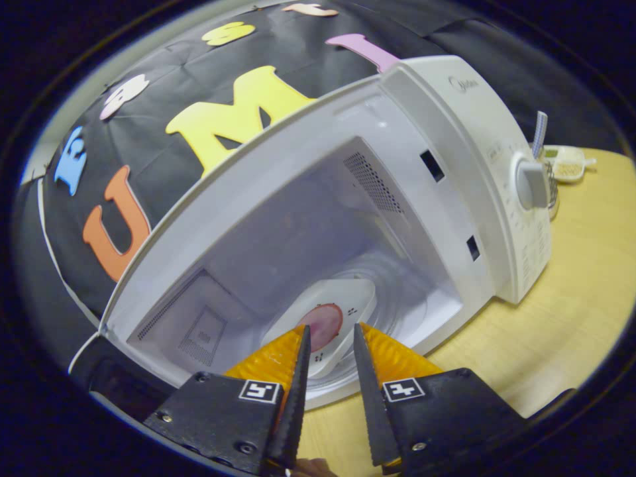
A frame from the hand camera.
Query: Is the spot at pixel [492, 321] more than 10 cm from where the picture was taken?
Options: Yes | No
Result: Yes
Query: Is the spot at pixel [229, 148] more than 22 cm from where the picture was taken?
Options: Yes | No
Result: Yes
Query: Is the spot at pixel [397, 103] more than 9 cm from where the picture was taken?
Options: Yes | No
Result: Yes
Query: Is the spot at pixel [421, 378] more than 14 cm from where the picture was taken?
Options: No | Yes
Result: No
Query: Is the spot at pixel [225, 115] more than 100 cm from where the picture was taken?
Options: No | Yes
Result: No
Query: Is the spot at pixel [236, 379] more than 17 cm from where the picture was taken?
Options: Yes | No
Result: No
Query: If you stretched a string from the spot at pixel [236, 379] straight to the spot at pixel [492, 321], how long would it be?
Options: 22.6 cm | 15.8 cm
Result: 22.6 cm
